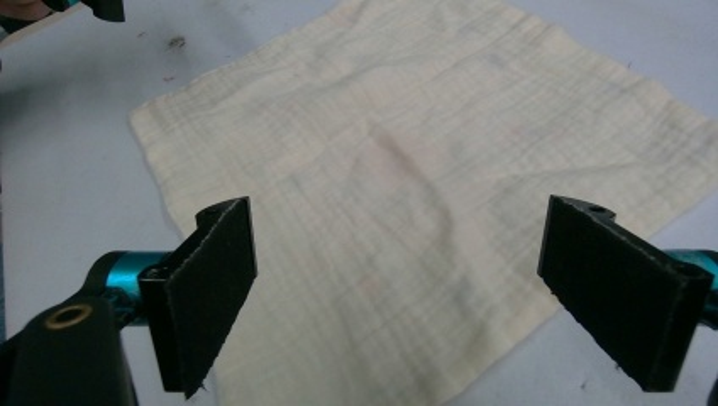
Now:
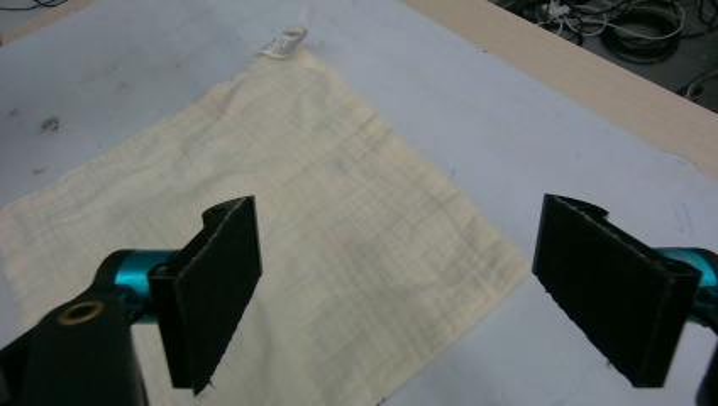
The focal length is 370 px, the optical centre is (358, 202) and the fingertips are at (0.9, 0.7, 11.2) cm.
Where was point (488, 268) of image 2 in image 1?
[704, 146]
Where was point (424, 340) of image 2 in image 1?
[637, 216]
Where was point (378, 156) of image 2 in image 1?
[540, 50]
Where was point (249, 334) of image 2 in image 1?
[420, 209]
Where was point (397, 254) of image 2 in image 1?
[581, 136]
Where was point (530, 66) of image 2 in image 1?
out of view
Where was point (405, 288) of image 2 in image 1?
[600, 167]
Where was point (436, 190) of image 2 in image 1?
[616, 77]
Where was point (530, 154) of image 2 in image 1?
out of view
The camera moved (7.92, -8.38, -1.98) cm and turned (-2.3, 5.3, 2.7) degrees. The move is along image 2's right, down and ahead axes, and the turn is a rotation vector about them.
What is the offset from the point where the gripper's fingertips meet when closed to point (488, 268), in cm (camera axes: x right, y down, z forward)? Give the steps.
Same point in image 1: (704, 146)
Lens distortion: small
Without the rotation = (704, 146) rotated by (2.3, -5.3, -2.7) degrees = (644, 121)
Disparity in x = 644 - 488 = 156 px
Pixels from centre = 644 - 358 = 286 px
Depth = (focal length * move right - pixels from centre * move ahead) / disparity = (370 * 7.92 - 286 * (-1.98)) / 156 = (2930.4 - (-566.28)) / 156 = 3496.68 / 156 = 22.4 cm
Right of the camera = (x - centre x) * depth / focal length = (488 - 358) * 22.4 / 370 = 7.9 cm
Down from the camera = (y - centre y) * depth / focal length = (268 - 202) * 22.4 / 370 = 4.0 cm
Offset = (right, down, depth) - fingertips = (7.9, 4.0, 22.4) - (0.9, 0.7, 11.2) = (7.0, 3.3, 11.2) cm
Between the fingers? no
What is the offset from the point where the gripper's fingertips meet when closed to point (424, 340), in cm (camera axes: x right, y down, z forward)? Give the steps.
Same point in image 1: (637, 216)
Lens distortion: small
Without the rotation = (637, 216) rotated by (2.3, -5.3, -2.7) degrees = (587, 189)
Disparity in x = 587 - 424 = 163 px
Pixels from centre = 587 - 358 = 229 px
Depth = (focal length * move right - pixels from centre * move ahead) / disparity = (370 * 7.92 - 229 * (-1.98)) / 163 = (2930.4 - (-453.42)) / 163 = 3383.82 / 163 = 20.8 cm
Right of the camera = (x - centre x) * depth / focal length = (424 - 358) * 20.8 / 370 = 3.7 cm
Down from the camera = (y - centre y) * depth / focal length = (340 - 202) * 20.8 / 370 = 7.8 cm
Offset = (right, down, depth) - fingertips = (3.7, 7.8, 20.8) - (0.9, 0.7, 11.2) = (2.8, 7.1, 9.6) cm
Between the fingers? no
